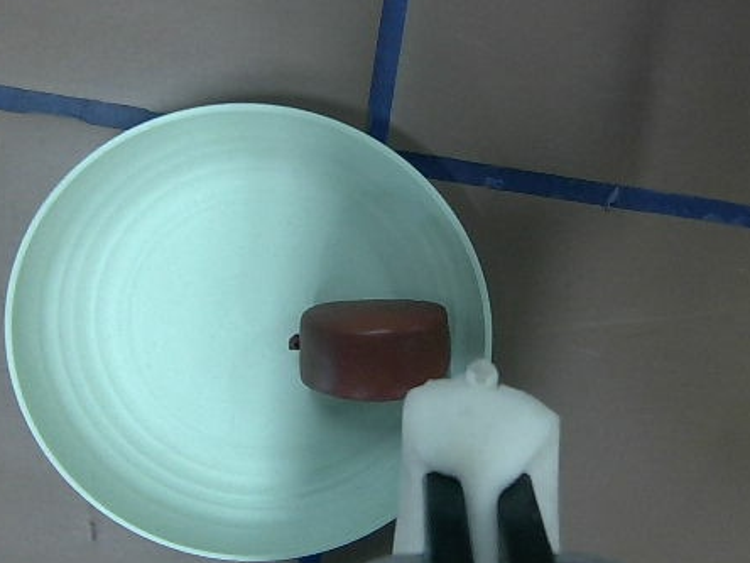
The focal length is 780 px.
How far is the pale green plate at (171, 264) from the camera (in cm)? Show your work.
True span ≈ 19.6 cm
Edges: (121, 523), (355, 129)
Apparent span = √((355 - 121)² + (523 - 129)²) = 458 px
Depth = focal length · true span / apparent span = 780 · 19.6 / 458 = 33.4 cm
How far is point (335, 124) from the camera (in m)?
0.304
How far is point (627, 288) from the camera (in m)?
0.353
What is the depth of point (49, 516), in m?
0.365
